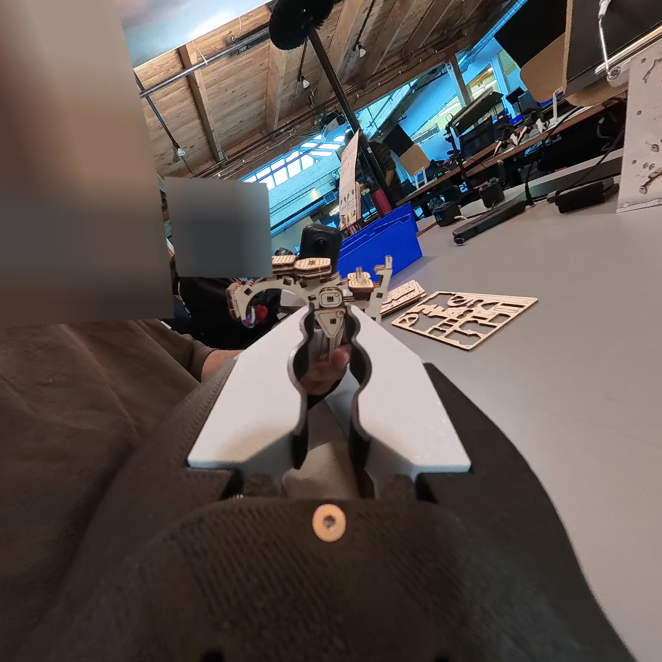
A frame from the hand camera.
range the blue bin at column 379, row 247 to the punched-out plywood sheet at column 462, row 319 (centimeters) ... 35.7
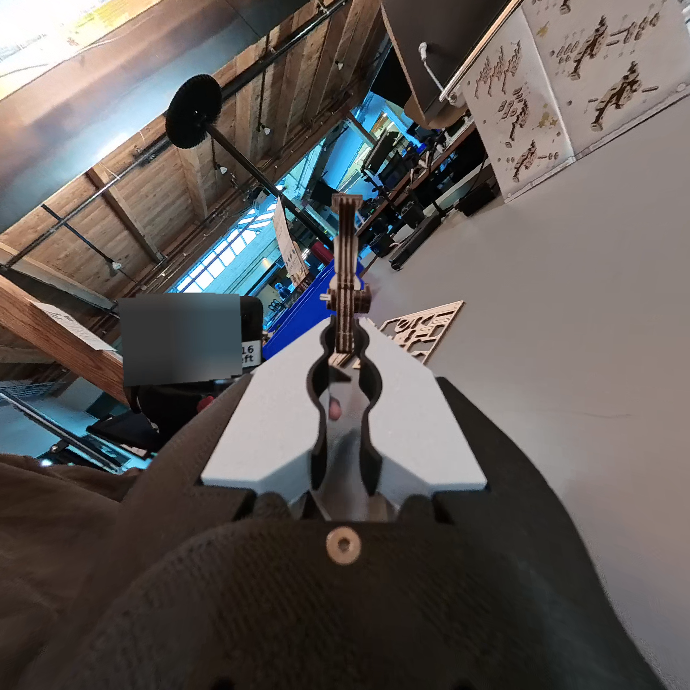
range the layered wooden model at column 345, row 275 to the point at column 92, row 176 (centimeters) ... 455.5
